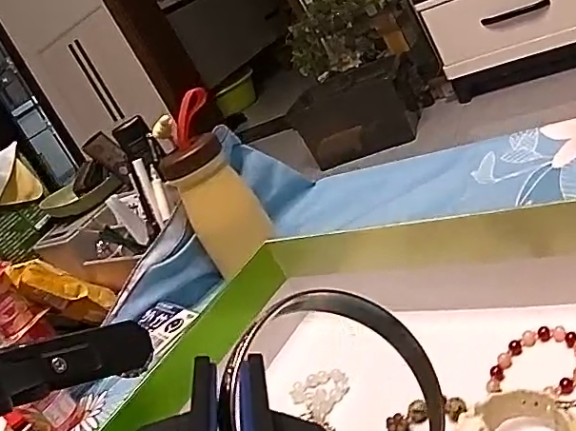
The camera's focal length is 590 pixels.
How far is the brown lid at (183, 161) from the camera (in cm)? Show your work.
Actual size ≈ 6.1 cm
Opposite edges: (161, 175), (218, 141)
Size in pixels = √((218 - 161)² + (175 - 141)²) = 66 px
Distance = focal length · actual size / size in pixels = 590 · 6.1 / 66 = 54.5 cm
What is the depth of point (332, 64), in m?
2.066
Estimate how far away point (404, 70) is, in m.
1.898
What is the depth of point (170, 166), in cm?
53.0
